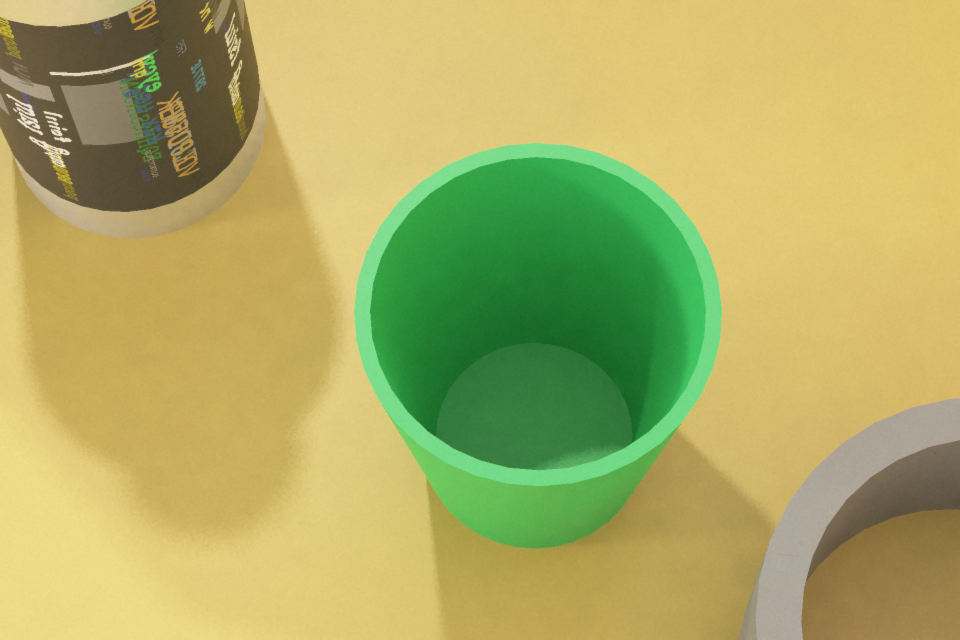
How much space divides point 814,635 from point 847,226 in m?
0.094

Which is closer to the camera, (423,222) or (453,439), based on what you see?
(423,222)

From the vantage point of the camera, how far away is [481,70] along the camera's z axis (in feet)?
1.870

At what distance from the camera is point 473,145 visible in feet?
1.848

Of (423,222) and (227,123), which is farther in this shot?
(227,123)

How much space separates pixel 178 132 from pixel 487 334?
3.09 inches

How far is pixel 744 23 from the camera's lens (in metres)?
0.574

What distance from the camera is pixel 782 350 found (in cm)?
54.5

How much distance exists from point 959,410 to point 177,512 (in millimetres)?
166

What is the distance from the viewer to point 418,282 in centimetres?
49.4

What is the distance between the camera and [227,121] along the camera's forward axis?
0.530 m

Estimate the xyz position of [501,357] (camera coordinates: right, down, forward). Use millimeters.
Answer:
(5, 8, 541)

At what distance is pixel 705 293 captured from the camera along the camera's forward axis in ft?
1.529

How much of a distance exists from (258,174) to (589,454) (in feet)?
0.327

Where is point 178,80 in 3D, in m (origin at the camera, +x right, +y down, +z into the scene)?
(-0.060, -0.048, 0.497)

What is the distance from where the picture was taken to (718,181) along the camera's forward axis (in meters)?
0.559

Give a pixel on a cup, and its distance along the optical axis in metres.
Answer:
(537, 335), 0.539 metres

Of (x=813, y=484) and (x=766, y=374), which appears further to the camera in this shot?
(x=766, y=374)
